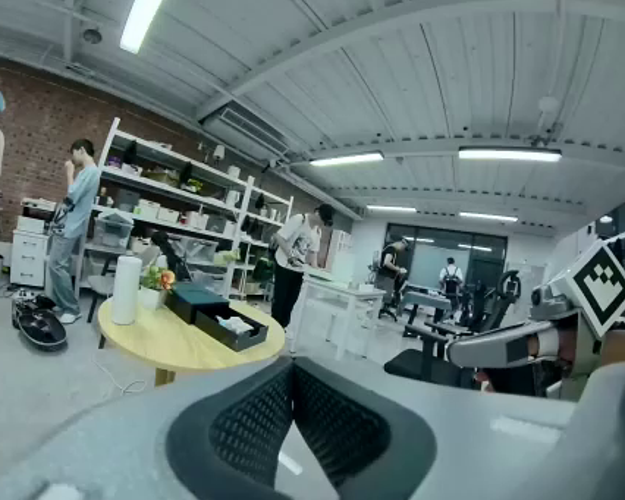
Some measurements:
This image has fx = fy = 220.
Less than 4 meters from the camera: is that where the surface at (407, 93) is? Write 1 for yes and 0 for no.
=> 1
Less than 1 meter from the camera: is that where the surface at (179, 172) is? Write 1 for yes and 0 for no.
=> 0
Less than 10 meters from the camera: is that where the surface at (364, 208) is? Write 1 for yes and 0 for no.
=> 1
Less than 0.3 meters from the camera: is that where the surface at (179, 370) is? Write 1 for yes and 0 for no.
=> 0
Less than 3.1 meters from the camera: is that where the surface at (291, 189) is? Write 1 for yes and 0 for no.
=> 0
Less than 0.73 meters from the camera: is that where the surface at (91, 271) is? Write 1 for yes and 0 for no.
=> 0
